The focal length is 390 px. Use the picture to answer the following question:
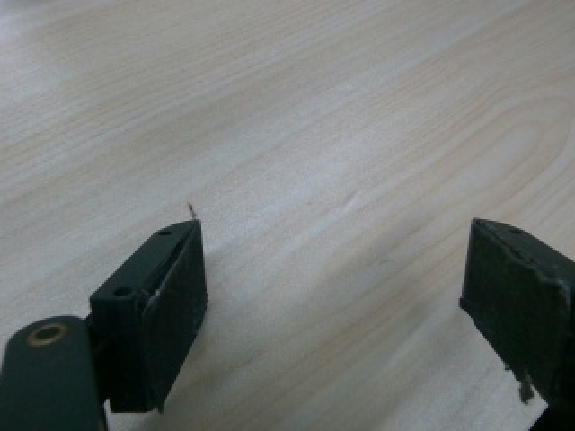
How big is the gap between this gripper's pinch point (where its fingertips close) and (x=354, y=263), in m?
0.009

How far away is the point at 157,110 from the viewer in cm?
12.9

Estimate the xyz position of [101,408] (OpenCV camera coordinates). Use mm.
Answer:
(-24, 25, 51)

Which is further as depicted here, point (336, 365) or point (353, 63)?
point (353, 63)

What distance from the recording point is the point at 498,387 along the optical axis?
0.349 ft

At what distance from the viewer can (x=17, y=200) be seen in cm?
11.2

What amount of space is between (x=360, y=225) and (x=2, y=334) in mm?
99

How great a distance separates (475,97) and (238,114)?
0.298 feet

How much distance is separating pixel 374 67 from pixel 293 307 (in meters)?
0.095

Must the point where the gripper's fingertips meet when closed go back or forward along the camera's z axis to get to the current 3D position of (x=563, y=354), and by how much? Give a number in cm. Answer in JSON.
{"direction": "back", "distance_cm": 5.2}

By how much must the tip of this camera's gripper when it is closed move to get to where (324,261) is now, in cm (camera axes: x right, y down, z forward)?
(-0.4, 0.6, 0.2)

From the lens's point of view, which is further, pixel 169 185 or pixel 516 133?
pixel 516 133

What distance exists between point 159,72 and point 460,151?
10.9 cm

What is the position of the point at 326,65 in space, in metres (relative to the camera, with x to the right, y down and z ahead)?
(0.014, -0.056, 0.144)

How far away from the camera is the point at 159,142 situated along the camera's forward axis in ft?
0.407

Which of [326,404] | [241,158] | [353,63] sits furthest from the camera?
[353,63]

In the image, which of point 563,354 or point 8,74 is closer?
point 563,354

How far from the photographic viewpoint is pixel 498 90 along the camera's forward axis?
0.150 meters

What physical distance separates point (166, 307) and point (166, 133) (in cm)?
7.2

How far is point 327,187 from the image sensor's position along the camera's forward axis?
12.5 cm

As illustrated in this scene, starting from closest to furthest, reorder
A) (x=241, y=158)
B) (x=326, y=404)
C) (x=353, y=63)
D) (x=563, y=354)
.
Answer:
(x=563, y=354) → (x=326, y=404) → (x=241, y=158) → (x=353, y=63)

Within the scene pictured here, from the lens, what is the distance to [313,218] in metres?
0.120

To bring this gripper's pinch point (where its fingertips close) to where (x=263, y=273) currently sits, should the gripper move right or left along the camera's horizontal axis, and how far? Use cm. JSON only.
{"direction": "left", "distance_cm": 2.2}

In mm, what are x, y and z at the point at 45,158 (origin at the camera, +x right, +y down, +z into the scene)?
(-71, -17, 118)

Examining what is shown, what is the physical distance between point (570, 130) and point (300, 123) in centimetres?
10.7

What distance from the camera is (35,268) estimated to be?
106 millimetres

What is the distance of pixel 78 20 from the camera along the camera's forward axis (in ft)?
0.456
